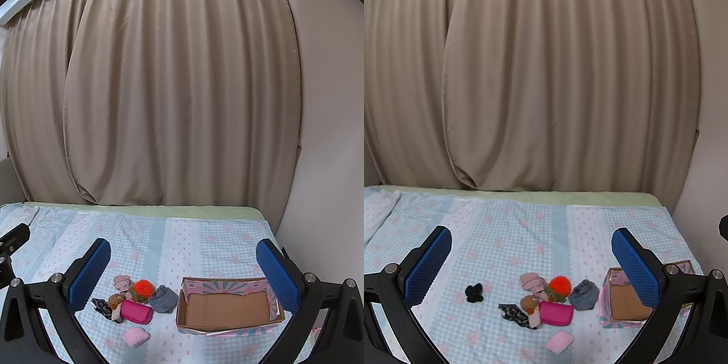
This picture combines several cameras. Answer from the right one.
- Which is further into the scene, the brown plush at <529, 303> or the pale pink cloth at <531, 281>?
- The pale pink cloth
- the depth at the grey rolled sock at <583, 295> in mm?
- 501mm
- What is the distance between the dark patterned cloth at <516, 314> and the black scrunchie at <474, 293>, measured point to point in mm?
- 163mm
- Camera-to-magenta pouch at <556, 313> range in mm?
- 454mm
- Is the separation between the dark patterned cloth at <516, 314> and the camera under 230mm? Write 1 for yes and 0 for no.
- 0
- Which is further into the scene, the checked blue bedspread at <508, 232> or the black scrunchie at <474, 293>?
- The checked blue bedspread
- What's the spatial distance between the pale pink cloth at <531, 281> and the orange pompom at <560, 284> in mm?
- 101mm
- Measured from the camera, is the orange pompom at <560, 284> farther than pixel <655, 236>? Write 1 for yes and 0 for no.
- 0
